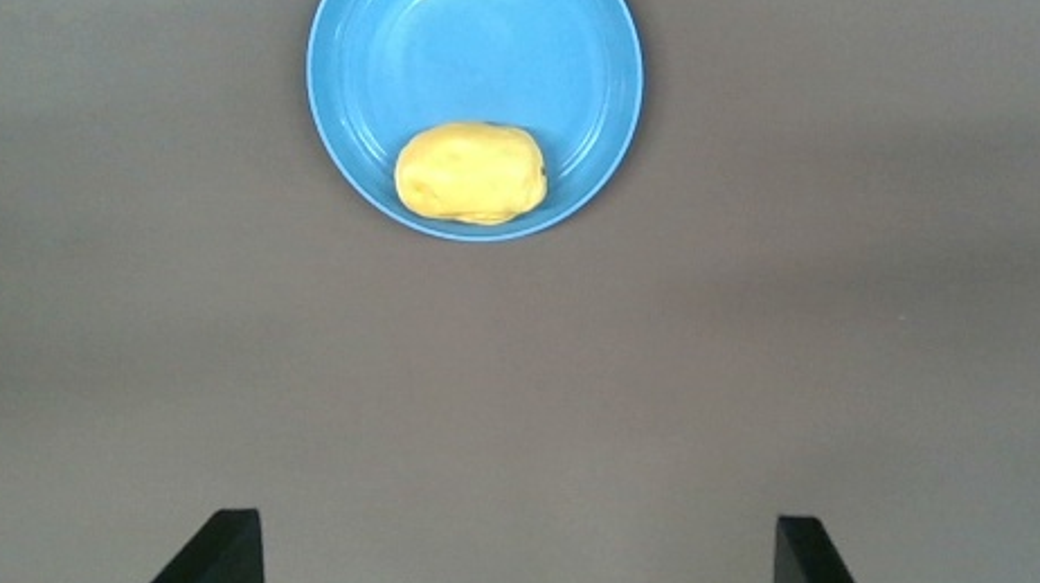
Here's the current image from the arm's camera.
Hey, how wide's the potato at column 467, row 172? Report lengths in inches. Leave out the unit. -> 2.3
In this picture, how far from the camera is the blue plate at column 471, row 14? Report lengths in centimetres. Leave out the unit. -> 52.5
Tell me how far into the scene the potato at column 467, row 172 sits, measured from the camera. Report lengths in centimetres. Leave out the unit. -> 50.3
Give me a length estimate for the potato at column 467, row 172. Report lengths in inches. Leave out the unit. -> 3.4
